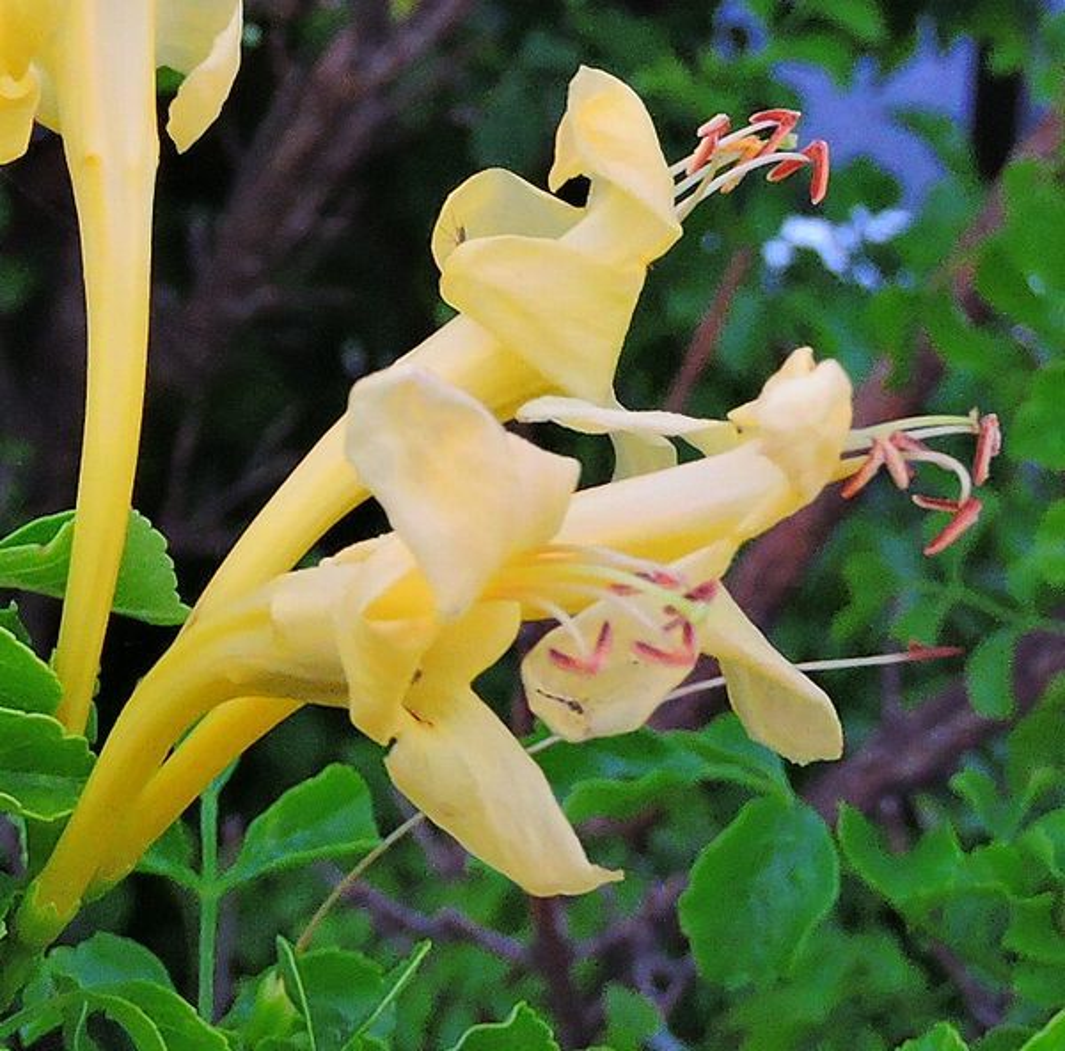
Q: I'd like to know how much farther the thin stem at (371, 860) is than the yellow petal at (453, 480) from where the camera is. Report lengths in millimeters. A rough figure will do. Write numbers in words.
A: forty-three millimetres
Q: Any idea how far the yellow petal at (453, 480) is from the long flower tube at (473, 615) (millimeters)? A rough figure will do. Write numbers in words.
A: eleven millimetres
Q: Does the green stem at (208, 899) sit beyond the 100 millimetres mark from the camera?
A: yes
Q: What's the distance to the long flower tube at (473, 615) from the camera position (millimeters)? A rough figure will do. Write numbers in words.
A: one hundred thirty millimetres
